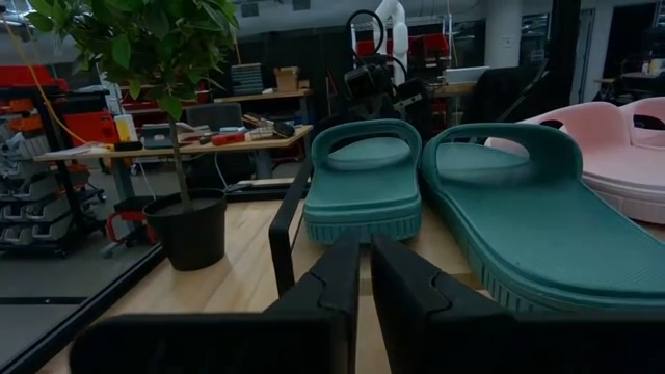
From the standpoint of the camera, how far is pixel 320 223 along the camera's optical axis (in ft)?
0.67

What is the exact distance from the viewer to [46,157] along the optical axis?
2371 millimetres

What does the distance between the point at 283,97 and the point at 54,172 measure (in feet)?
8.81

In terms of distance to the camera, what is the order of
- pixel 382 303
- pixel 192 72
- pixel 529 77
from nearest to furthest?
pixel 382 303
pixel 192 72
pixel 529 77

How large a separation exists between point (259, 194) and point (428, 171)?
1.999 feet

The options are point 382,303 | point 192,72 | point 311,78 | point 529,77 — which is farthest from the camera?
point 311,78

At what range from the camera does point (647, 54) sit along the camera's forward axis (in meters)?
4.32

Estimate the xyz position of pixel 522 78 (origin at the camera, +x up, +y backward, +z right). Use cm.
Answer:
(63.9, -191.0, 107.3)

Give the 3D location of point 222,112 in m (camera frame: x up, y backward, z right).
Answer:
(0.656, -2.848, -0.949)

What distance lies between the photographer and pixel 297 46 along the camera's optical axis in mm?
4590

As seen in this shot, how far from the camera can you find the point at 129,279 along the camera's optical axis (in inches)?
19.13

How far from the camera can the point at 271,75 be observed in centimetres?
481.5

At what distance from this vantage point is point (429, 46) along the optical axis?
3574 mm

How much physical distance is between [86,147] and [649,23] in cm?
639.8

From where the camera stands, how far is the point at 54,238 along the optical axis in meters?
2.63

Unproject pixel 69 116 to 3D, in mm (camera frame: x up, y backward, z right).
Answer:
(565, -2567, -2050)

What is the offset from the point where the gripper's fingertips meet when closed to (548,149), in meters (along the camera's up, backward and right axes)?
(0.051, -0.148, 0.155)

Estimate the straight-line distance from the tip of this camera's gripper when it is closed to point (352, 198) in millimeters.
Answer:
103

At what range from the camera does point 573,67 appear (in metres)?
0.68

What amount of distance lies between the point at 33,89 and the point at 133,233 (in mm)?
1245

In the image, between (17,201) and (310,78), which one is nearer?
(17,201)

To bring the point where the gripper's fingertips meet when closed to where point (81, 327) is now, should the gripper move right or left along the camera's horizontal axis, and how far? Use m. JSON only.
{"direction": "left", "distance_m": 0.317}

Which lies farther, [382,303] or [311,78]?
[311,78]

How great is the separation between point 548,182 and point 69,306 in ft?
8.49

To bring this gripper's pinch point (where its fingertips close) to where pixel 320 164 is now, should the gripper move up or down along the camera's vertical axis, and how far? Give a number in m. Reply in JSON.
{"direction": "up", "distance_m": 0.041}

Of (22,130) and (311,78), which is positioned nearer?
(22,130)

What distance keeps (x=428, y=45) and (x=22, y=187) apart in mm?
3854
